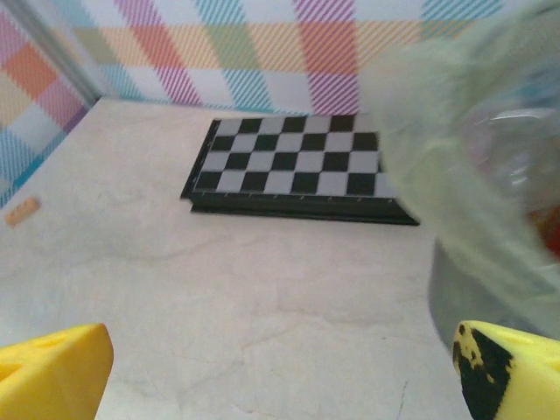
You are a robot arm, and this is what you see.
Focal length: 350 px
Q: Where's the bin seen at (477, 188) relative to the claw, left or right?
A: right
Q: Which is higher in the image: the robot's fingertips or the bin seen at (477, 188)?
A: The bin seen at (477, 188) is higher in the image.
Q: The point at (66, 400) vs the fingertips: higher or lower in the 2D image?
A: The point at (66, 400) is lower in the 2D image.
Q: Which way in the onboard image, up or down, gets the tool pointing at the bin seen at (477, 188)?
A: It's up.
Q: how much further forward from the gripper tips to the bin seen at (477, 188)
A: Estimated 8.0cm.
